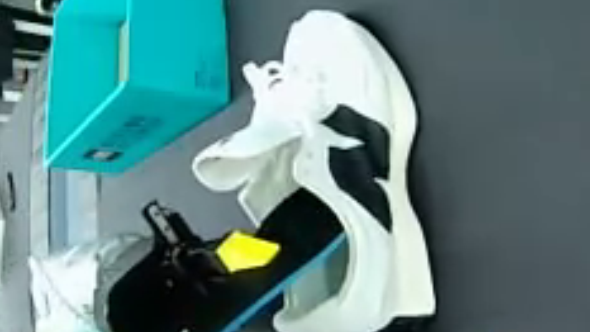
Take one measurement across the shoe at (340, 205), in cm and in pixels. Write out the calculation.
Real size ≈ 24.3 cm
Edges: (267, 65), (403, 325)
Size in the image = √((403 − 267)² + (325 − 65)²) = 293 px
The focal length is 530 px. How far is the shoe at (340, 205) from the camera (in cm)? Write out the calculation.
Depth = focal length × real size / size in the image = 530 × 24.3 / 293 = 44.0 cm
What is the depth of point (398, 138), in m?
0.421
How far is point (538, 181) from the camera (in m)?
0.341
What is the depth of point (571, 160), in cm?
32.3
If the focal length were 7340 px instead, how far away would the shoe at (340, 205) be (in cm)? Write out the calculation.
Depth = focal length × real size / size in the image = 7340 × 24.3 / 293 = 608.7 cm
